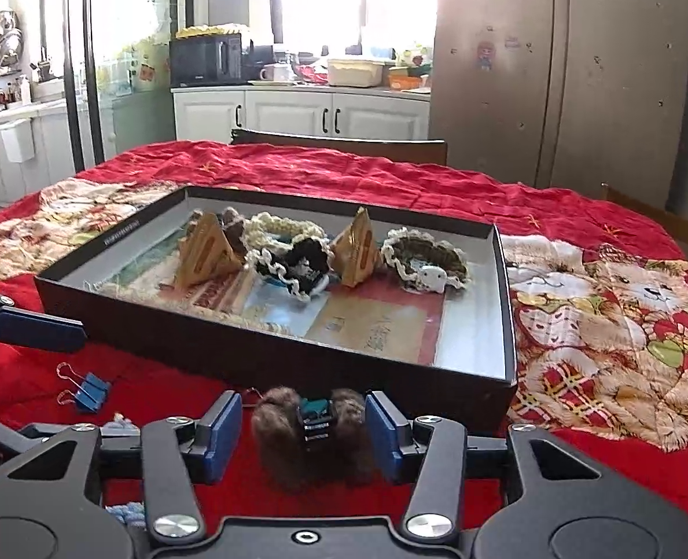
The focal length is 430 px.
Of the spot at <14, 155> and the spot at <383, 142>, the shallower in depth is the spot at <383, 142>.
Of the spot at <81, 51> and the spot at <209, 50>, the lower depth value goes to the spot at <81, 51>.
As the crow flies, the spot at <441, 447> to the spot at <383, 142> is 0.82 m.
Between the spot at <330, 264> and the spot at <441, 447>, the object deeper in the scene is the spot at <330, 264>.
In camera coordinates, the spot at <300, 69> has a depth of 1.93 m.
